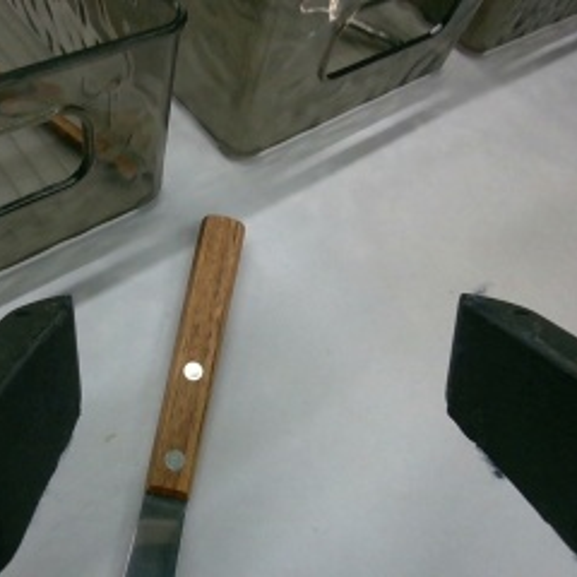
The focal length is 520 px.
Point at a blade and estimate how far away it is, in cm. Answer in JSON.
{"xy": [162, 518], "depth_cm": 14.7}
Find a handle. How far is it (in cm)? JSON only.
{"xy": [222, 234], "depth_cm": 18.9}
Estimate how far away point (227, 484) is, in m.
0.159
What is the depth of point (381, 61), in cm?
22.8
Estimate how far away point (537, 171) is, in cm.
25.5
